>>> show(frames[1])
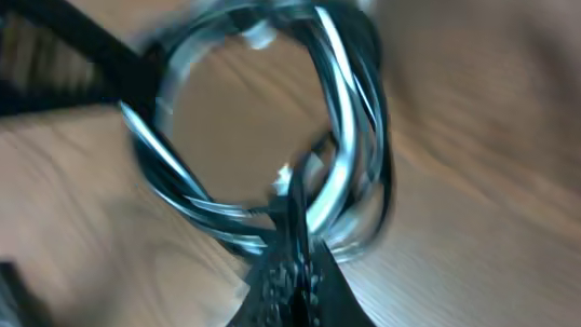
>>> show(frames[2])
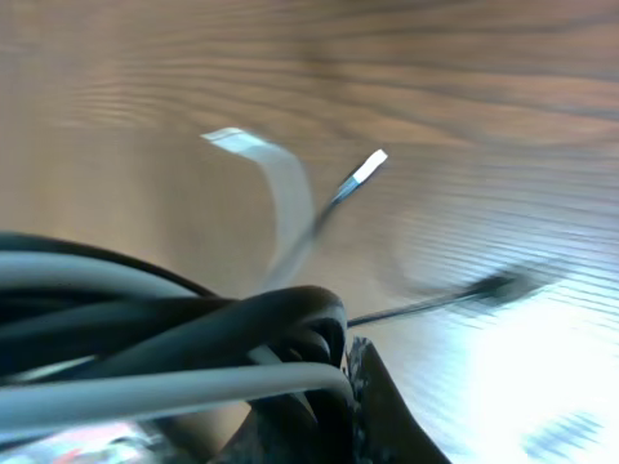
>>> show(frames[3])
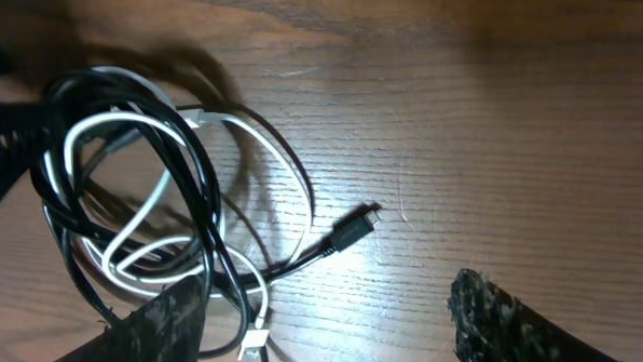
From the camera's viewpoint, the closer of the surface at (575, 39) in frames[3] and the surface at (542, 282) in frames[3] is the surface at (575, 39) in frames[3].
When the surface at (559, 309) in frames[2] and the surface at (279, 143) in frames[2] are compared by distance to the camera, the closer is the surface at (559, 309) in frames[2].
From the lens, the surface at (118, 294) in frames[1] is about 410 millimeters away.
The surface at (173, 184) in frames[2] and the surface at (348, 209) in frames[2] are 251 millimeters apart.
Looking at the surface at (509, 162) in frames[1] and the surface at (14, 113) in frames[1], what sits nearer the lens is the surface at (14, 113) in frames[1].
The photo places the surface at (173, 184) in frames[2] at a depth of 458 millimeters.
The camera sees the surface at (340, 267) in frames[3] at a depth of 190 millimeters.
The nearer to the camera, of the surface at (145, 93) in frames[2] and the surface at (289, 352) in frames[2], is the surface at (289, 352) in frames[2].
